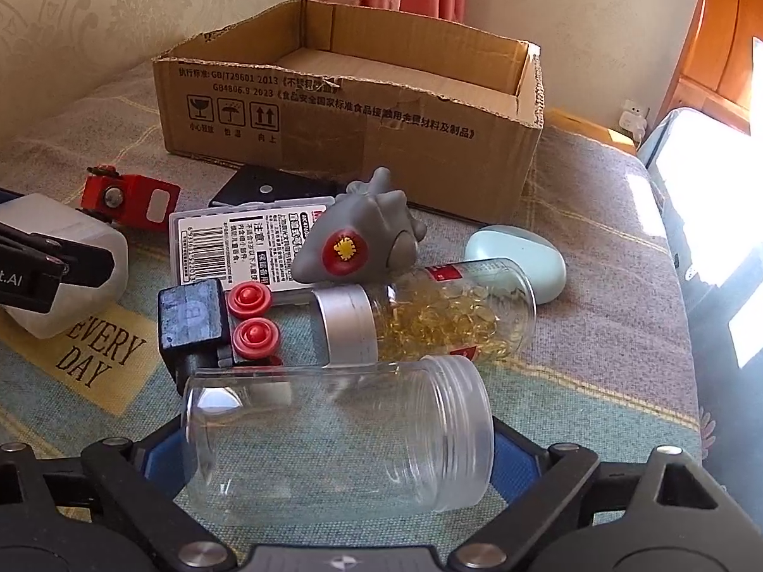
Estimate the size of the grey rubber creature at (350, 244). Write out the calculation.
Physical span ~ 5.7 cm
Edge pixels: (296, 281), (407, 207)
Span in pixels = sqrt((407 - 296)**2 + (281 - 207)**2) = 133 px
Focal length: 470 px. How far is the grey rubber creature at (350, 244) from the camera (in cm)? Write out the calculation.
Depth = focal length * physical span / span in pixels = 470 * 5.7 / 133 = 20.1 cm
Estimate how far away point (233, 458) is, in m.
0.11
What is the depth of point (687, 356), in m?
0.23
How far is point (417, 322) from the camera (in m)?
0.19
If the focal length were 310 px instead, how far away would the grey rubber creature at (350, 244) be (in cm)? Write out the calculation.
Depth = focal length * physical span / span in pixels = 310 * 5.7 / 133 = 13.3 cm
